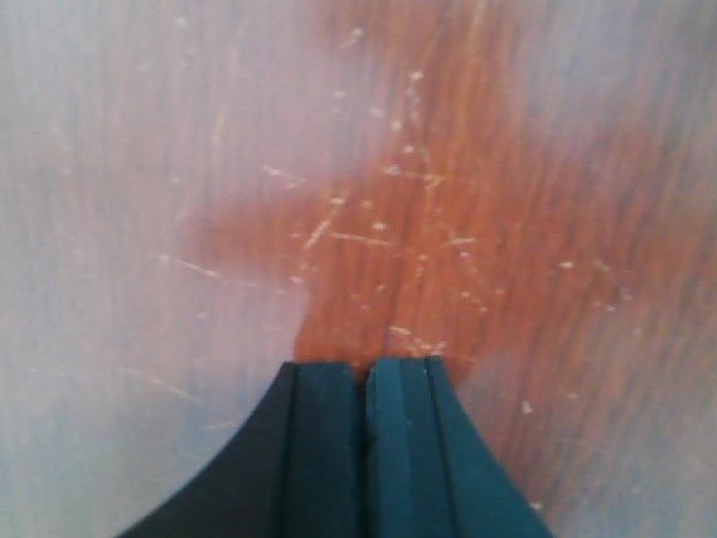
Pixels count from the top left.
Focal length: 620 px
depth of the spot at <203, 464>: 12.9 cm
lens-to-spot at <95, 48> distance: 9.9 cm
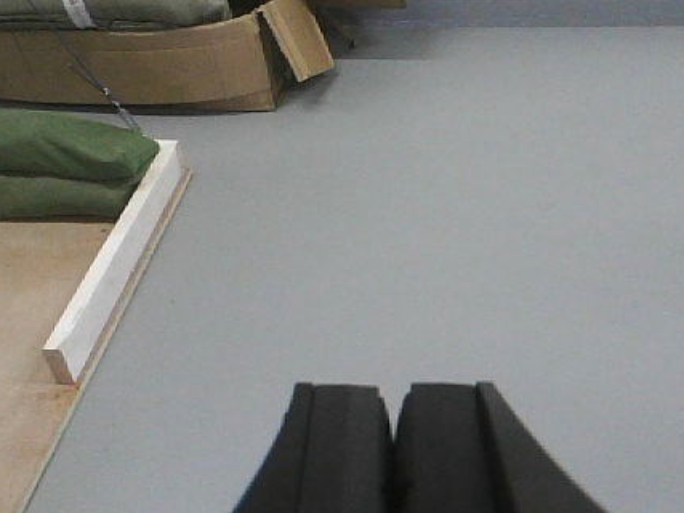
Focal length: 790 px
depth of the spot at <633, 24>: 242.7 cm
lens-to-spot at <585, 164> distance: 183.9 cm
